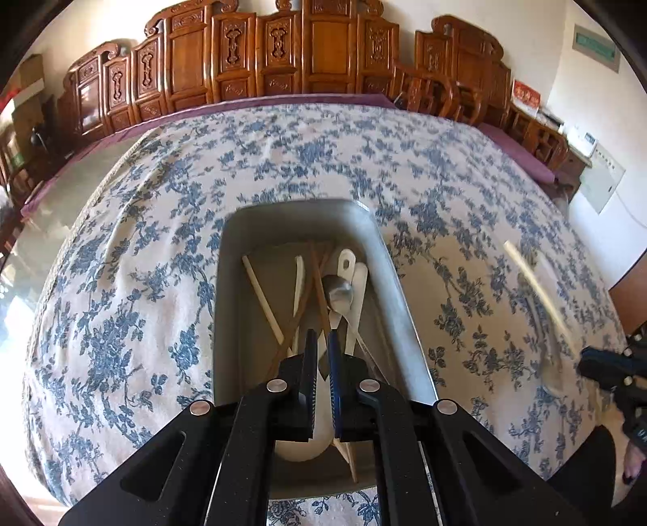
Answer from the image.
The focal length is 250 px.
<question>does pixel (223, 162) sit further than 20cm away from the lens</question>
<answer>yes</answer>
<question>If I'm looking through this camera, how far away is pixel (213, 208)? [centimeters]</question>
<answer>27.9cm</answer>
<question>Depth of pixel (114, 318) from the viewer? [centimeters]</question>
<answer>18.3cm</answer>
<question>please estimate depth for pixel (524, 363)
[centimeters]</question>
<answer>18.0cm</answer>
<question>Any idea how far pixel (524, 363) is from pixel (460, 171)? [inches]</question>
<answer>13.7in</answer>
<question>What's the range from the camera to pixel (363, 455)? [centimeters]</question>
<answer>14.2cm</answer>
